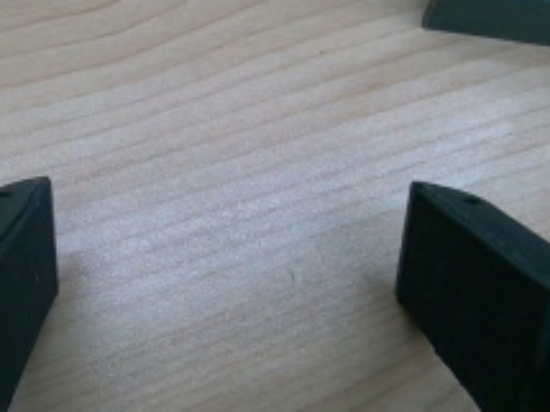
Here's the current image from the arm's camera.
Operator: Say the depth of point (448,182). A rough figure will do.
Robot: 5 inches
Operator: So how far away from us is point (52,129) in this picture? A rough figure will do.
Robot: 5 inches
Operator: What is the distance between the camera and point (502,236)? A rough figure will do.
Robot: 3 inches
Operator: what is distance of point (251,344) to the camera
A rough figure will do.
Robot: 4 inches
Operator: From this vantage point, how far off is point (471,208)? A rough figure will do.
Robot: 3 inches
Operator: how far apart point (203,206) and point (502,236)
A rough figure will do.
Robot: 2 inches
